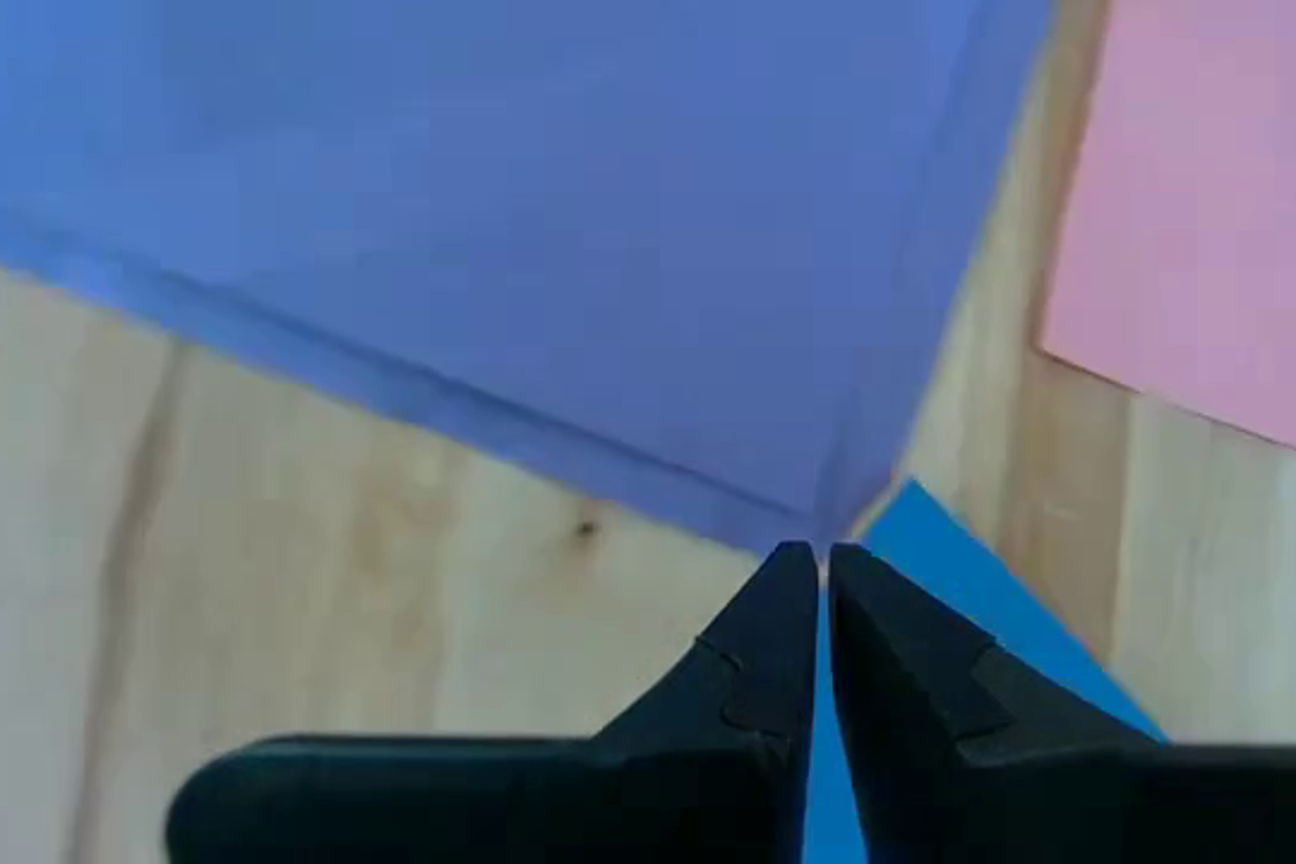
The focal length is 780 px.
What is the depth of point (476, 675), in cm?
13.0
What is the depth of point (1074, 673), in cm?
16.0
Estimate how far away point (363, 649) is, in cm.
12.5
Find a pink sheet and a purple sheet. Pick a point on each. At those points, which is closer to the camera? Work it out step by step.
Pink sheet: pixel (1278, 289), depth ~ 18.0 cm
Purple sheet: pixel (570, 224), depth ~ 13.5 cm
Comparison: 13.5 < 18.0
Closer to the camera: purple sheet
